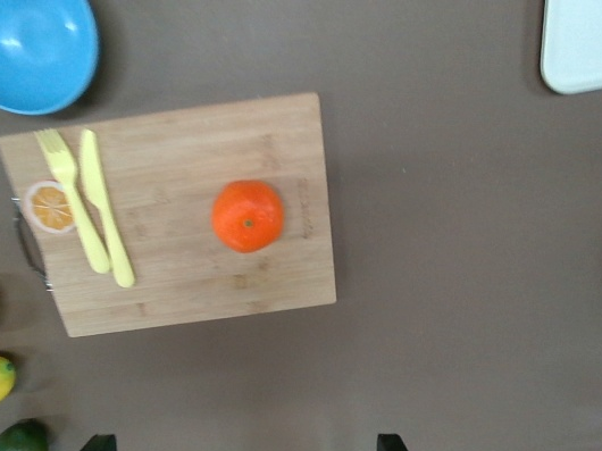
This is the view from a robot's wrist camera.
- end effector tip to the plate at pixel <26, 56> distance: 43 centimetres
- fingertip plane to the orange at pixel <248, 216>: 27 centimetres
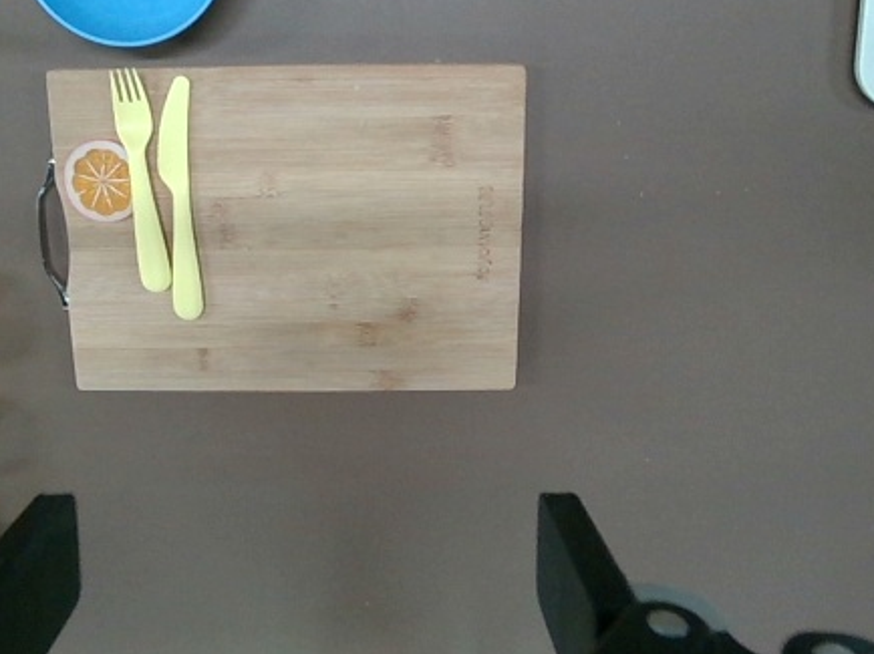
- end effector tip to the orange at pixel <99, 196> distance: 43 centimetres
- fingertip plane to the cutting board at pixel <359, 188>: 39 centimetres
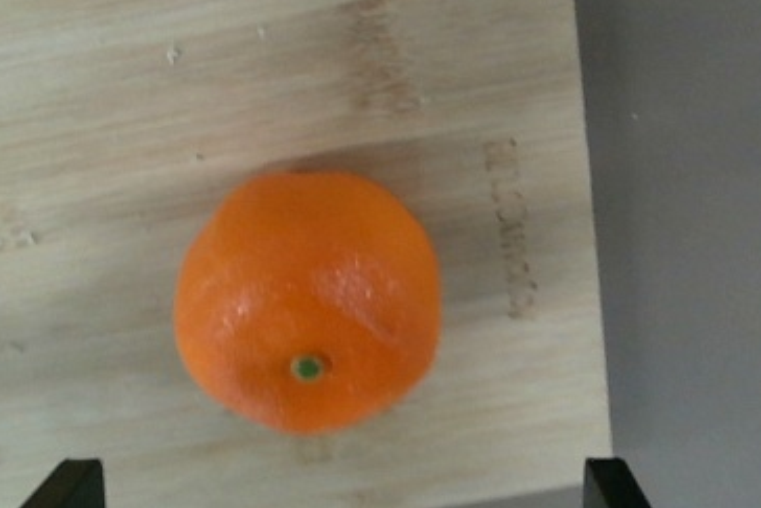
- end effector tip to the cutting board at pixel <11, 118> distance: 14 centimetres
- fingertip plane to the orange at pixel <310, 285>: 4 centimetres
